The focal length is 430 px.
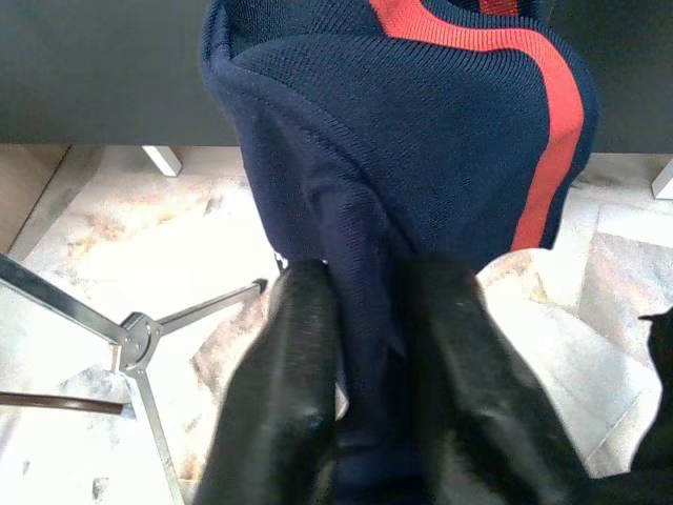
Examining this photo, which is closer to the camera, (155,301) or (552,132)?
(552,132)

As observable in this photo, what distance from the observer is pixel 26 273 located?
0.406 m

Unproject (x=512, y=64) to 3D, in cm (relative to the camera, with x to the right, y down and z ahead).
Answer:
(3.8, -4.1, 9.4)

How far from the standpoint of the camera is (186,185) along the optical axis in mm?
1026

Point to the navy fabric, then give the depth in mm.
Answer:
(420, 136), 87 mm

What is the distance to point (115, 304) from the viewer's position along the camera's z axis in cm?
89.4

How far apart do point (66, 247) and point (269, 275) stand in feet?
1.615

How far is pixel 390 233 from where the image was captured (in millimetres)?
88

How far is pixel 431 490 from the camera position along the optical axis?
2.57 inches

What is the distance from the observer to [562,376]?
2.363 ft

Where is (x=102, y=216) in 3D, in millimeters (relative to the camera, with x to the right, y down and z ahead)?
(-558, -80, 1007)

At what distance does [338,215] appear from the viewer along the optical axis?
8.2 centimetres

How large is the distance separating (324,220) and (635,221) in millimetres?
964

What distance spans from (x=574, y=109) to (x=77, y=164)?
4.115 ft

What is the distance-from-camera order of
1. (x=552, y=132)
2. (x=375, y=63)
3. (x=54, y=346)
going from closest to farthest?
(x=375, y=63)
(x=552, y=132)
(x=54, y=346)

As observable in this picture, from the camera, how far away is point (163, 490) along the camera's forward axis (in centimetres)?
67.5

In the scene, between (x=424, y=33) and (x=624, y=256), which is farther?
(x=624, y=256)

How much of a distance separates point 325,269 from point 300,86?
0.036 meters
